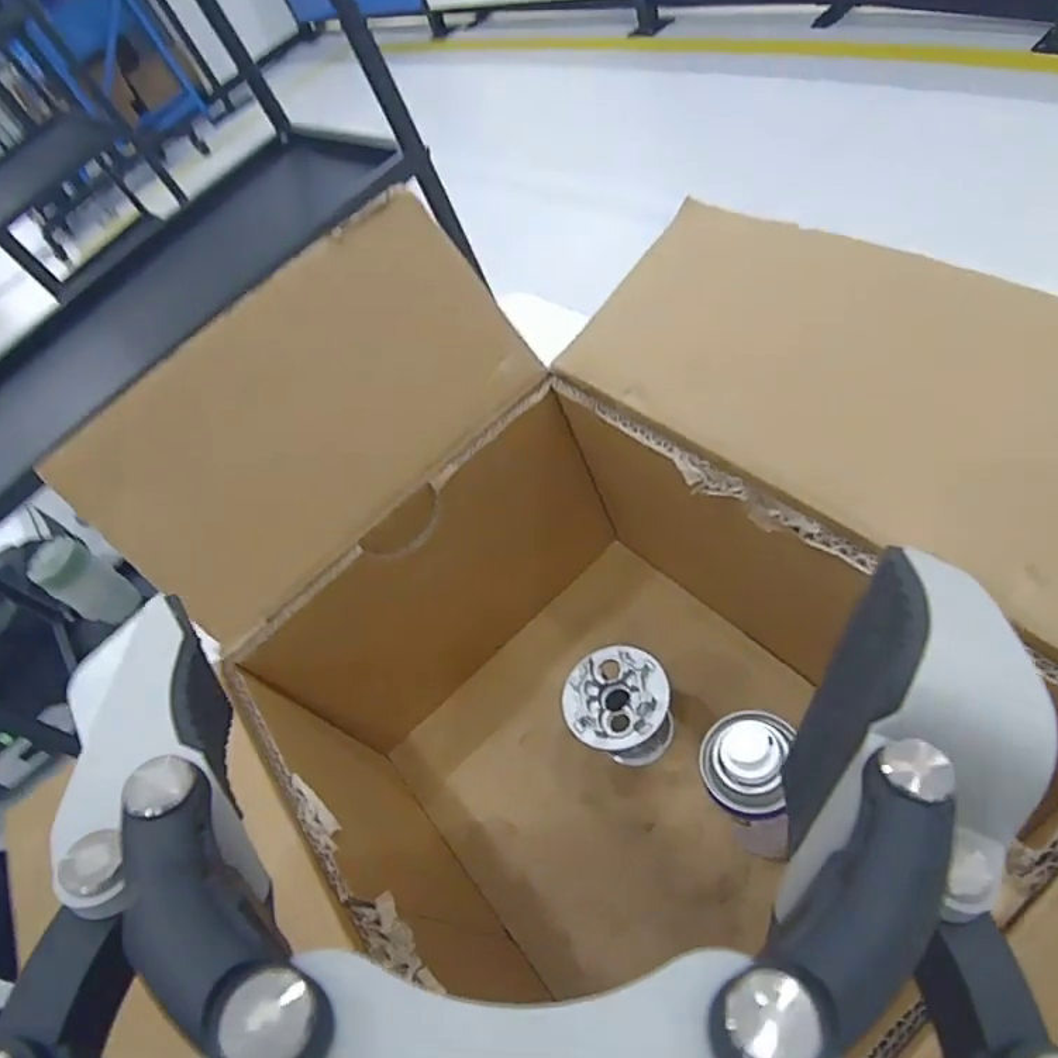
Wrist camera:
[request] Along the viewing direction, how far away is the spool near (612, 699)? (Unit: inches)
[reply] 14.7 in
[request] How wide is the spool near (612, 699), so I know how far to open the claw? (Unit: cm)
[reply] 5.8 cm
